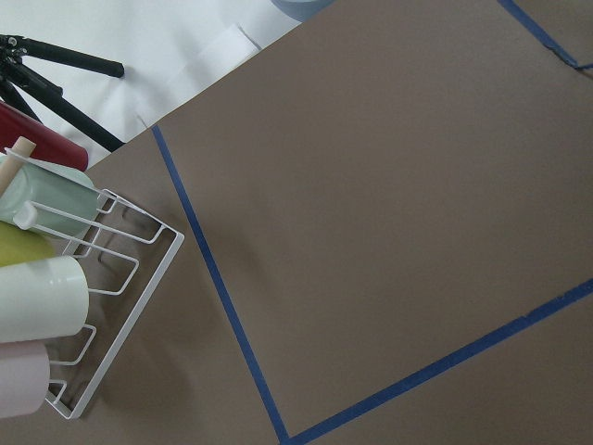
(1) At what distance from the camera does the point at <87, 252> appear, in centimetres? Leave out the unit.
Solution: 50.8
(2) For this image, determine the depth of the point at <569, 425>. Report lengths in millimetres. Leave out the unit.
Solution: 326
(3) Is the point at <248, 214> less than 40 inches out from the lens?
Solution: yes
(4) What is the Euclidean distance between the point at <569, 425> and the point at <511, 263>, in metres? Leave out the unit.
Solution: 0.129
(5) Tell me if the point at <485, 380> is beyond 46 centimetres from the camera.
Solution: no
